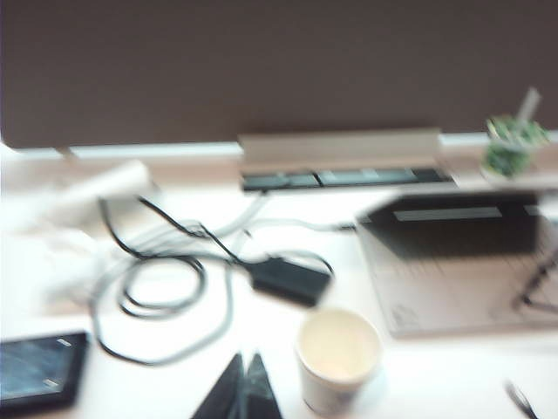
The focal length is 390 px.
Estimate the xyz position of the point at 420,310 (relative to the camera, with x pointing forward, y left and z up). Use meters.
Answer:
(0.474, -0.160, -0.119)

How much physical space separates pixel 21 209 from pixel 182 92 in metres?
0.31

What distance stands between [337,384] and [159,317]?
0.24 metres

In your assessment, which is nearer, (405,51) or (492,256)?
(492,256)

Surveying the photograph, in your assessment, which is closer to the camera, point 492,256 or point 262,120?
point 492,256

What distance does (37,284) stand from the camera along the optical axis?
19.81 inches

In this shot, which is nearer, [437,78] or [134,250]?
[134,250]

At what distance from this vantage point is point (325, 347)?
0.35 metres

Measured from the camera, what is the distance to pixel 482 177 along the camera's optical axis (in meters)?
0.71

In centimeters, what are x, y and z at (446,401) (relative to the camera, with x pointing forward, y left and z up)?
(39.4, -15.9, -18.9)

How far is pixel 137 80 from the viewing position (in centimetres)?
65.4

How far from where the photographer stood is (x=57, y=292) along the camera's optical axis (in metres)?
0.49

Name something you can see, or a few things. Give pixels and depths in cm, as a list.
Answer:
- cup [338,358]: 33.7 cm

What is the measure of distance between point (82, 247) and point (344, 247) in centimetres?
35.8

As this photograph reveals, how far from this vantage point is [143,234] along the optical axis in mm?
579

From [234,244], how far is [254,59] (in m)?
0.30

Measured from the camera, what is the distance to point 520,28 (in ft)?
2.10

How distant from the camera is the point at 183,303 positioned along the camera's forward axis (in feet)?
1.58
